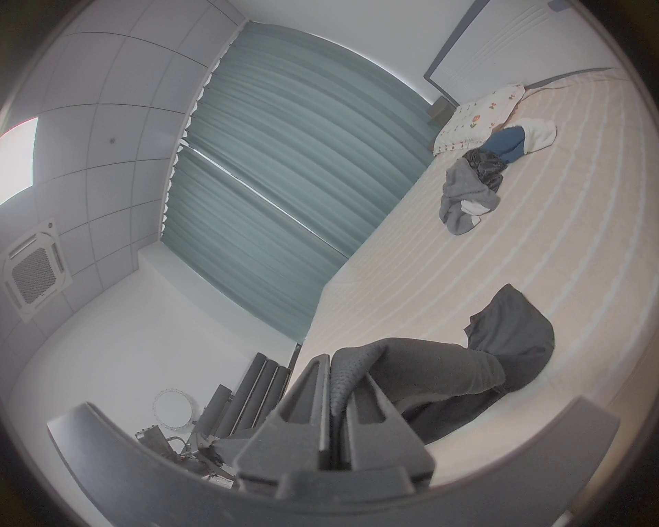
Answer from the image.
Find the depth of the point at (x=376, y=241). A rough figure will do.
about 1.2 m
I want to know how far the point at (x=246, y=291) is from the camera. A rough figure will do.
about 2.4 m
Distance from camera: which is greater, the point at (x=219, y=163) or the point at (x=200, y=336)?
the point at (x=200, y=336)
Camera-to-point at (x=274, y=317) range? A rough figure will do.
about 2.5 m
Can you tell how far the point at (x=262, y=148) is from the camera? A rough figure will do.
about 1.5 m
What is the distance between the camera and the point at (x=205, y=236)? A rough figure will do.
about 2.1 m
